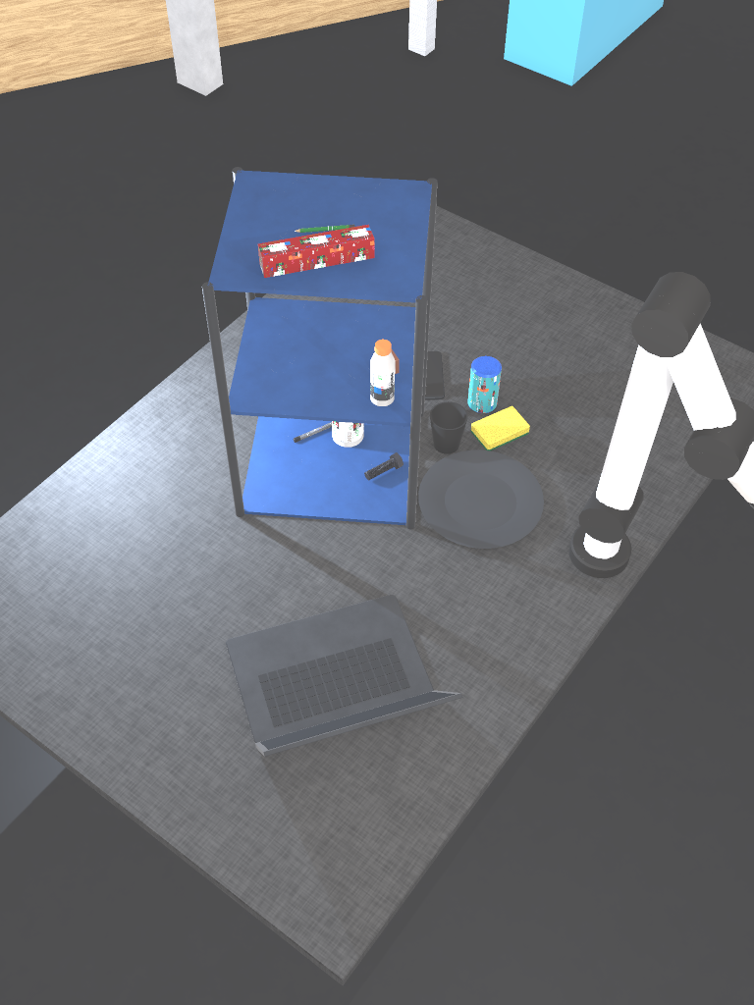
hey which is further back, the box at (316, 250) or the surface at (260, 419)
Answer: the surface at (260, 419)
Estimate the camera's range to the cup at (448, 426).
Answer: 2.54 m
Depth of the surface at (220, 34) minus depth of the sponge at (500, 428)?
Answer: 2.26 m
